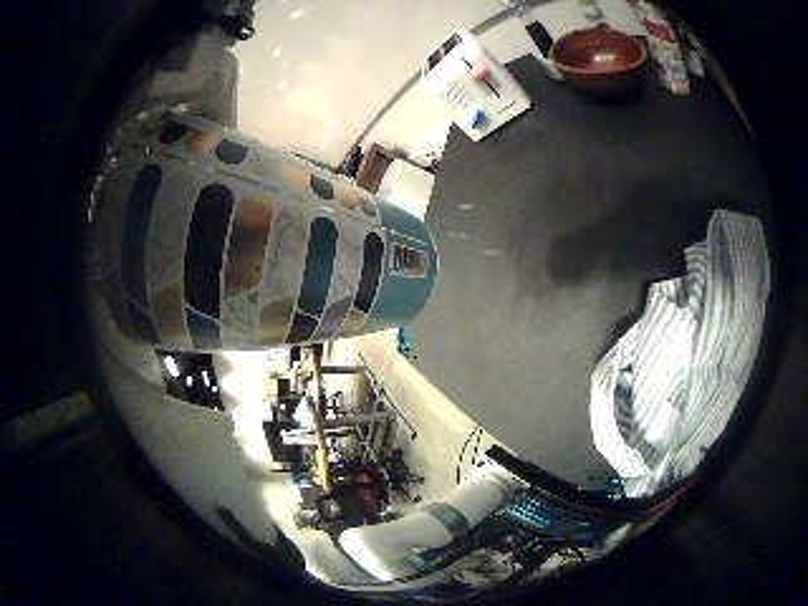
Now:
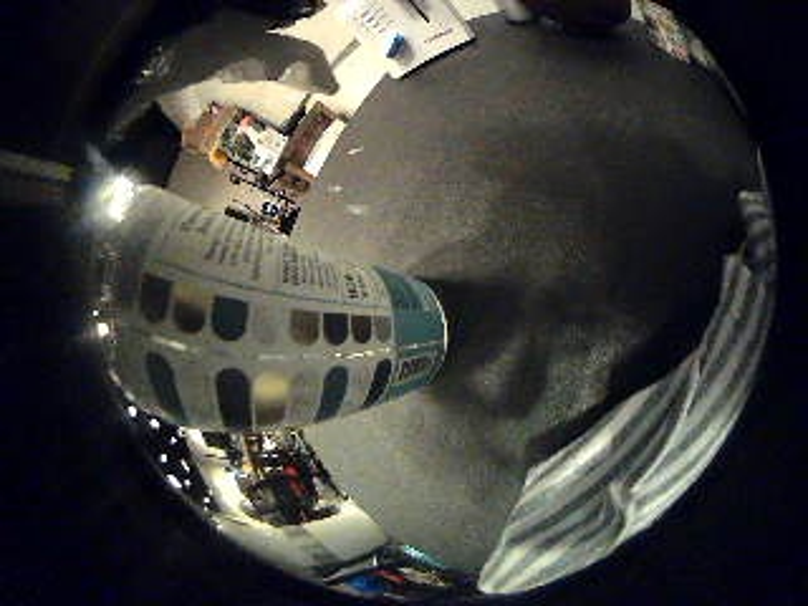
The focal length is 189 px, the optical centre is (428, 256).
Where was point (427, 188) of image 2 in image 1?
[544, 243]
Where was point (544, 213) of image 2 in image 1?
[600, 255]
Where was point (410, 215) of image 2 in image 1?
[537, 258]
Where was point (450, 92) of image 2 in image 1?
[536, 169]
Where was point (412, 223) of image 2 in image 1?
[540, 262]
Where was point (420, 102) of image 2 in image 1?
[514, 174]
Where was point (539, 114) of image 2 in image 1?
[594, 199]
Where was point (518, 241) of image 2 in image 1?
[592, 268]
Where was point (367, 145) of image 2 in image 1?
[478, 204]
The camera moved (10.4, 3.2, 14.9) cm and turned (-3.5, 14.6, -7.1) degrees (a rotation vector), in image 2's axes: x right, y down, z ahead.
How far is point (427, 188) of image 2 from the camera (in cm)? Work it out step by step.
In image 1: (544, 243)
Lens distortion: too large to triangulate
Depth: about 13.7 cm
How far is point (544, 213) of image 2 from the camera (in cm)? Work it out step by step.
In image 1: (600, 255)
Lens distortion: too large to triangulate
Depth: about 8.5 cm
